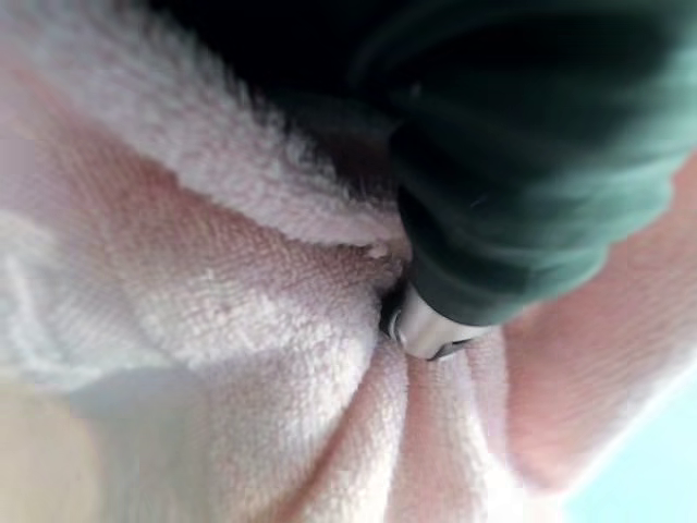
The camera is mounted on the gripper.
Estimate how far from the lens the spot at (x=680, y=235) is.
Approximately 8.4 cm
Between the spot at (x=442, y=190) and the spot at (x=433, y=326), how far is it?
Approximately 3.1 cm
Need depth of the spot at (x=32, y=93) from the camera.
Approximately 10.1 cm
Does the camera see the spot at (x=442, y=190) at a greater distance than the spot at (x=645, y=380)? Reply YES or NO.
NO
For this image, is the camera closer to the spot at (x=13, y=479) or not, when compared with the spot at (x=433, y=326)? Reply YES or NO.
NO
